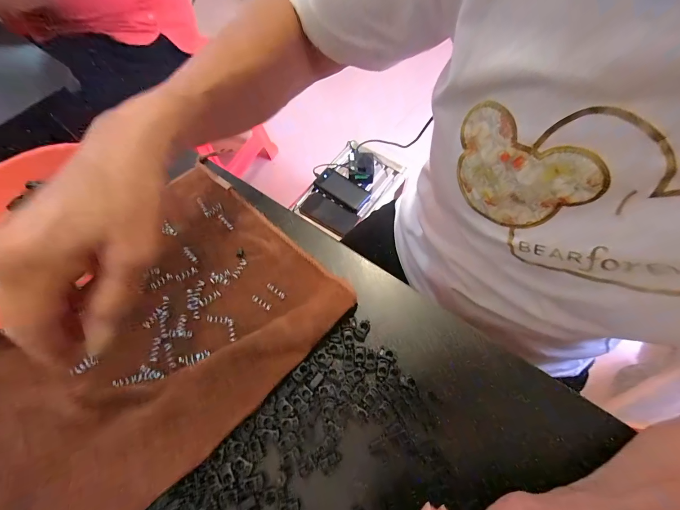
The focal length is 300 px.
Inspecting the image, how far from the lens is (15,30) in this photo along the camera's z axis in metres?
0.580

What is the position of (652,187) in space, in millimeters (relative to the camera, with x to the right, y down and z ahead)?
(181, -39, 172)

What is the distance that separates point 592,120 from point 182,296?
1.057ft

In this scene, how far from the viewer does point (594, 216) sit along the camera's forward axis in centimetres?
19.6

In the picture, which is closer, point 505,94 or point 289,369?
point 505,94

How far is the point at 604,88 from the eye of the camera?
0.538ft

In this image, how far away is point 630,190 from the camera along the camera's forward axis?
179 mm

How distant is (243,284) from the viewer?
10.61 inches

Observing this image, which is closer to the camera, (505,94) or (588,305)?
(505,94)

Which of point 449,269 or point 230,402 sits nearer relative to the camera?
point 230,402

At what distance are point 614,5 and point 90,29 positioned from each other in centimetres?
88.7

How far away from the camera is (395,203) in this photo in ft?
1.656

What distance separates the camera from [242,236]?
292 millimetres

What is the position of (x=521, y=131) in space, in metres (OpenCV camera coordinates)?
(0.119, -0.081, 0.195)

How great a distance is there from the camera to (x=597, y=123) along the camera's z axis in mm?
173

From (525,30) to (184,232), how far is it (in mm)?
308

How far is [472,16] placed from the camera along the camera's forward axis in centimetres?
18.3

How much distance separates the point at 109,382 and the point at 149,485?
0.278 ft

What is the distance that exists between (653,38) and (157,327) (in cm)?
36.9

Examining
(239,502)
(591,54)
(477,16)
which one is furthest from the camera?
(239,502)

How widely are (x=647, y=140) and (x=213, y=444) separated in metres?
0.325

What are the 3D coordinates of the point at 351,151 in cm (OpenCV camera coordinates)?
(3.6, -31.0, 89.5)

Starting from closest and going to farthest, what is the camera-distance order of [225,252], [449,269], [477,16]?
[477,16], [225,252], [449,269]
